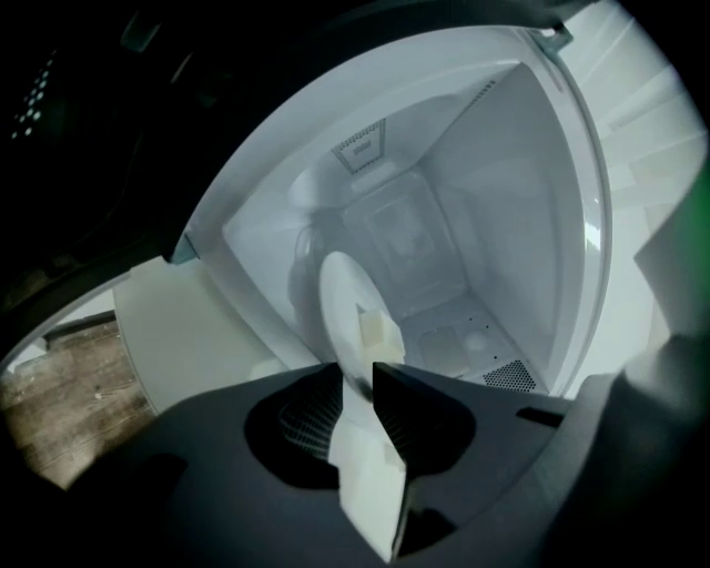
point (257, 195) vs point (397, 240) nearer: point (257, 195)
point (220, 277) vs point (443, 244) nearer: point (220, 277)
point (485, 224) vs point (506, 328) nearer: point (485, 224)
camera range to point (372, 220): 28.5 cm
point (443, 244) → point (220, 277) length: 32.7 cm
